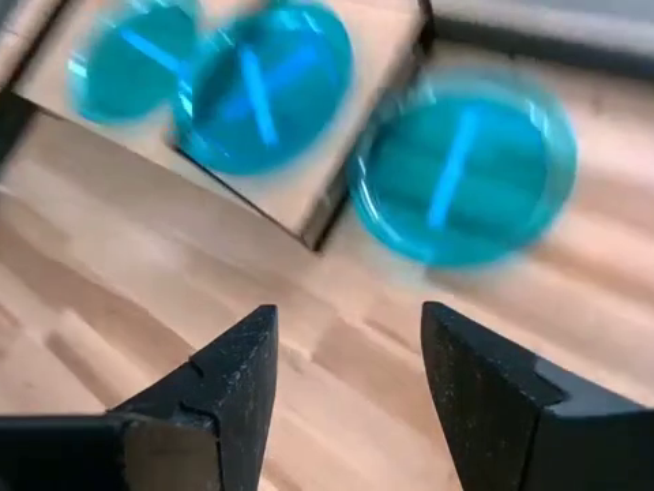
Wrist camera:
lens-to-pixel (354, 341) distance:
326 mm.
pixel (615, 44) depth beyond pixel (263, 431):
225 mm.
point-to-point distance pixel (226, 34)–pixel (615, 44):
299 mm.
